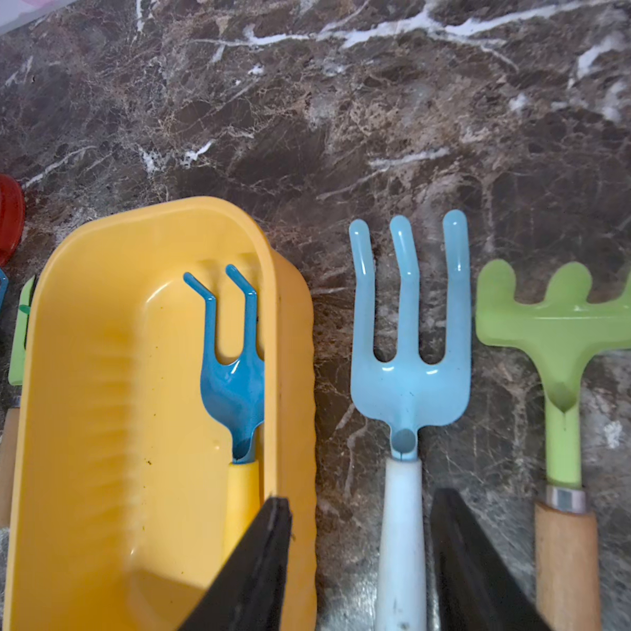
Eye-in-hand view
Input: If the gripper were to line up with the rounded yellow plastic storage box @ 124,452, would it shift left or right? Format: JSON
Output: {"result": "left"}
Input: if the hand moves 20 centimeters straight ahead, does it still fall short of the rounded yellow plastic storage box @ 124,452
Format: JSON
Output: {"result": false}
